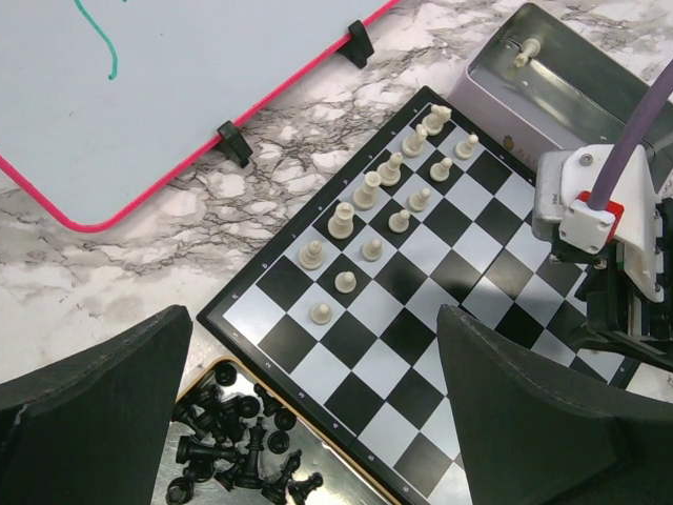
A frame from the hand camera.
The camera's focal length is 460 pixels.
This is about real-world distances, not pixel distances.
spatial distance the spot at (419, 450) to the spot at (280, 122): 29 centimetres
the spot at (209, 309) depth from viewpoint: 33 centimetres
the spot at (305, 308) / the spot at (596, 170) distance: 21 centimetres
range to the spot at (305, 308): 34 centimetres
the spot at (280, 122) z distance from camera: 40 centimetres
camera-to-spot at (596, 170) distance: 21 centimetres
